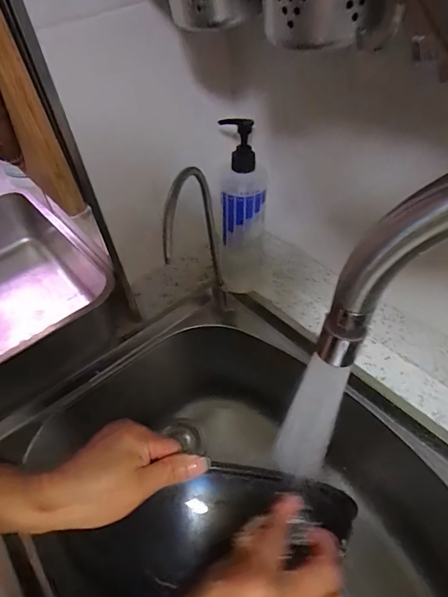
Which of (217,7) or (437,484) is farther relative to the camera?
(437,484)

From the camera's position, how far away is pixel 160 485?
0.989ft

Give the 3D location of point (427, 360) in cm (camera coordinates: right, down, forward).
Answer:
(24.2, 7.4, 47.7)

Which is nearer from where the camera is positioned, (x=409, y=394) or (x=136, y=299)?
(x=409, y=394)

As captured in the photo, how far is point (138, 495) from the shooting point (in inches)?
11.41

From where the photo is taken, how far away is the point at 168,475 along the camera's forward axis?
0.997 feet

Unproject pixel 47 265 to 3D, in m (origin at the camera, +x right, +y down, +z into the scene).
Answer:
(-0.310, -0.057, 0.702)

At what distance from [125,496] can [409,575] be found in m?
0.430

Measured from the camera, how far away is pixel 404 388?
0.480m

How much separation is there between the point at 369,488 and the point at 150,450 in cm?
41.5

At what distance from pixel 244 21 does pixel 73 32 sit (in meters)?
0.159

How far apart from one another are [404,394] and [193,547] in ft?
0.984

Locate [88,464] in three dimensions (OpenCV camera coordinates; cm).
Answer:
(-9.6, 11.9, 28.6)

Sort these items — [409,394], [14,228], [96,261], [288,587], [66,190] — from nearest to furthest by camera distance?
[288,587] < [66,190] < [409,394] < [96,261] < [14,228]

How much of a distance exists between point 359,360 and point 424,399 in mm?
88

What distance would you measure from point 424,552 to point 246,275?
1.411 ft

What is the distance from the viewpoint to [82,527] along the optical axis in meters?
0.281

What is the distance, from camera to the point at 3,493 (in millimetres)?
266

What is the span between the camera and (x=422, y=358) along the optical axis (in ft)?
1.577

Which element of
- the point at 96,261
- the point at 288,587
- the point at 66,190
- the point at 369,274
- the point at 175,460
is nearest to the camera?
the point at 369,274

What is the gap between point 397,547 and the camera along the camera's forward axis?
530mm

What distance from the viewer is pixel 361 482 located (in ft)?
1.936

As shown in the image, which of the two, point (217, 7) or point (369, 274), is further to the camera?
point (217, 7)
